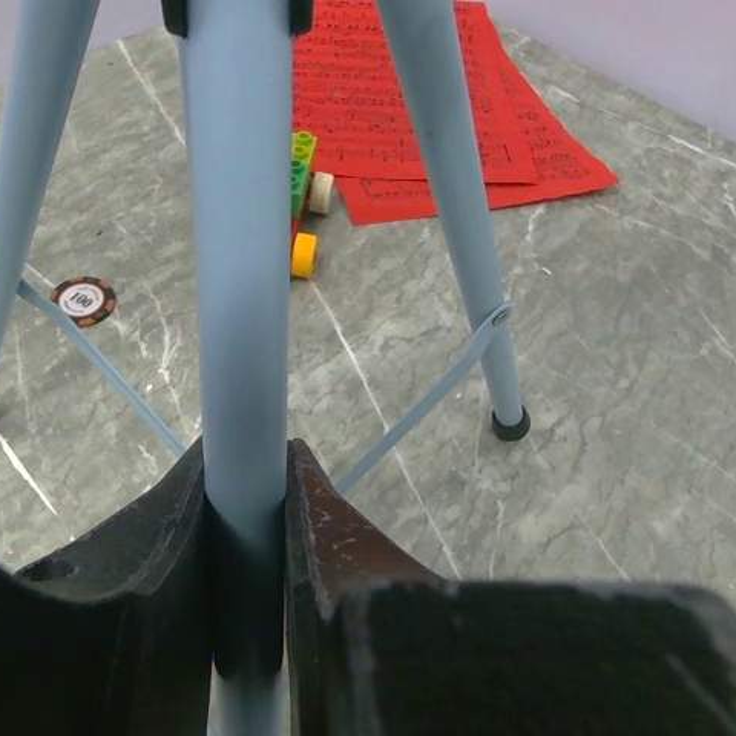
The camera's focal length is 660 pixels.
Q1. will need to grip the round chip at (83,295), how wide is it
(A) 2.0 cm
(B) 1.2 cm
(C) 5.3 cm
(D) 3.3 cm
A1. D

